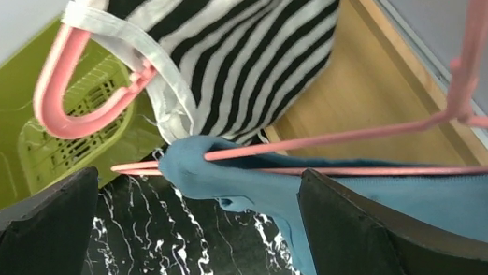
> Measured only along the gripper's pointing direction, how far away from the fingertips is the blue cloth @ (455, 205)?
3.0 cm or so.
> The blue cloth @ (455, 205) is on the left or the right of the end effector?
Hmm, right.
